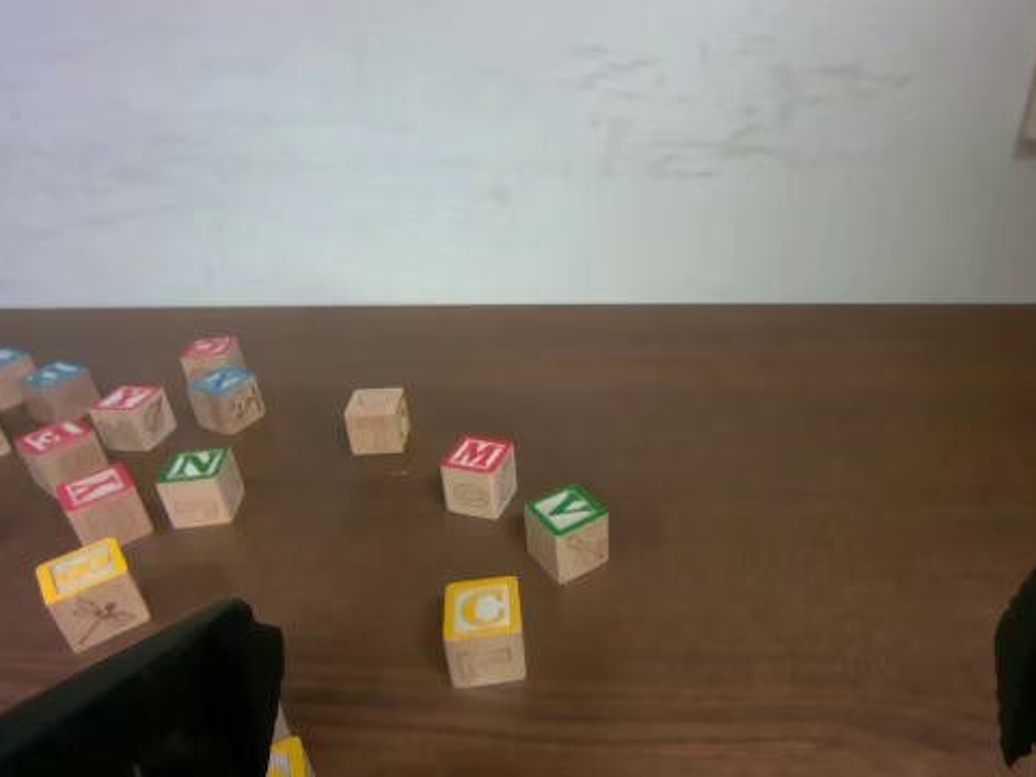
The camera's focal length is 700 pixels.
Tell me if the block at pixel (x=486, y=657) is wider than 0.04 m. (yes/no)
No
Give the depth of the block at pixel (x=486, y=657) relative to the camera. Roughly is fine.
0.28 m
distance from the block at pixel (x=486, y=657) to the wooden cube at pixel (x=93, y=601)? Roughly is fine.
0.18 m
